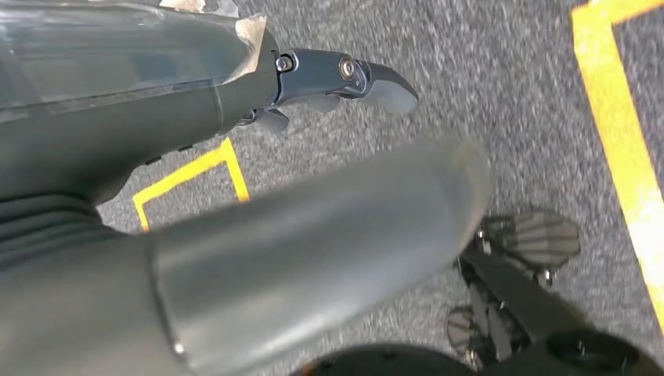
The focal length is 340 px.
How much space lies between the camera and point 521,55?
1.286 ft

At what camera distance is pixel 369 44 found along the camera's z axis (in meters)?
0.482

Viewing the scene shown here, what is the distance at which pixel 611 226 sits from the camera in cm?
38.5

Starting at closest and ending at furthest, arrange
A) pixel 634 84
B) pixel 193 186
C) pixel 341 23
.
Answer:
1. pixel 634 84
2. pixel 341 23
3. pixel 193 186

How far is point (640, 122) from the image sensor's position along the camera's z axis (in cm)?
35.3

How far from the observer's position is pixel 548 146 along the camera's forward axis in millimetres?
399

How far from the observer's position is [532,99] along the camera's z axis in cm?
39.6

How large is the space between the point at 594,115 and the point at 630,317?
0.795ft

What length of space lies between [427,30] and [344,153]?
0.211 m

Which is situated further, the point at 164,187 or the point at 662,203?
the point at 164,187

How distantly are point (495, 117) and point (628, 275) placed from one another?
0.237 metres

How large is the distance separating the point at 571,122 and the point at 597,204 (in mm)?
99

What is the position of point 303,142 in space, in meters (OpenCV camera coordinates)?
(-0.049, -0.082, 0.582)

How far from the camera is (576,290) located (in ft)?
1.374

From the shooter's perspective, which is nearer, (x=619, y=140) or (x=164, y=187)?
(x=619, y=140)

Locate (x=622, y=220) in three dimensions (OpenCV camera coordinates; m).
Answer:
(0.329, 0.034, 0.379)

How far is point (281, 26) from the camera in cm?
55.0

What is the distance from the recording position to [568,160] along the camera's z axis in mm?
392

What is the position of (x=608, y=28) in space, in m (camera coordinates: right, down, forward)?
(0.287, -0.168, 0.348)

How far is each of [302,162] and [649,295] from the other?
49.3 cm

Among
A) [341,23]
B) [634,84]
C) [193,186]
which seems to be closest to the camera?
[634,84]

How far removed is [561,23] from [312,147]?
0.369 meters

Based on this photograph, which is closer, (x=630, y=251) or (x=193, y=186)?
(x=630, y=251)
